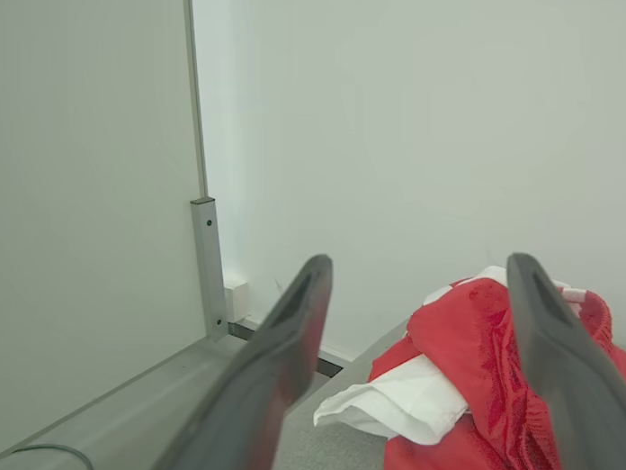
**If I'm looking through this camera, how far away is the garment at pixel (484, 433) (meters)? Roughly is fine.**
0.26 meters

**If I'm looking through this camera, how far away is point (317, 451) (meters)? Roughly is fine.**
0.33 meters

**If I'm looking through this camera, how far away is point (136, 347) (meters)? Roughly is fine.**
0.86 meters

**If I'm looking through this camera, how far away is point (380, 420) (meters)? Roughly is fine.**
0.28 meters

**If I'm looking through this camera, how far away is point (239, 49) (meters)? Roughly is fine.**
0.93 meters

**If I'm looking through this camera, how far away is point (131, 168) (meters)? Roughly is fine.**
0.80 meters

